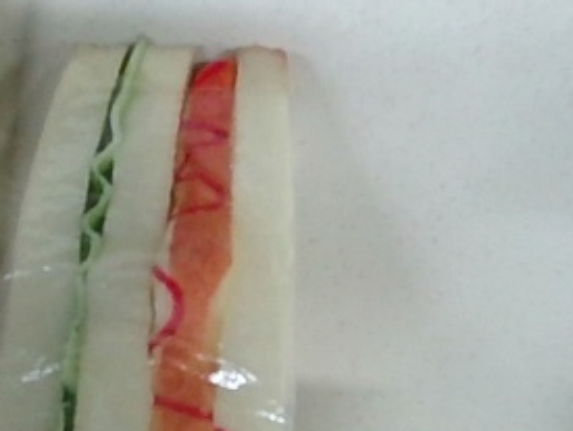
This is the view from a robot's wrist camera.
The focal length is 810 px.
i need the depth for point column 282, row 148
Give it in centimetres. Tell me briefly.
15 cm or so.
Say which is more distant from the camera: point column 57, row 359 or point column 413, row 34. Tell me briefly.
Farther: point column 413, row 34
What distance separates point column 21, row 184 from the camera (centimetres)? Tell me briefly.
It's about 18 cm away.
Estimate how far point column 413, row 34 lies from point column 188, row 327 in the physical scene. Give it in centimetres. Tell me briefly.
About 9 cm, straight-line.
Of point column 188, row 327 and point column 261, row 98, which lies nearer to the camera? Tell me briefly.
Point column 188, row 327 is closer to the camera.
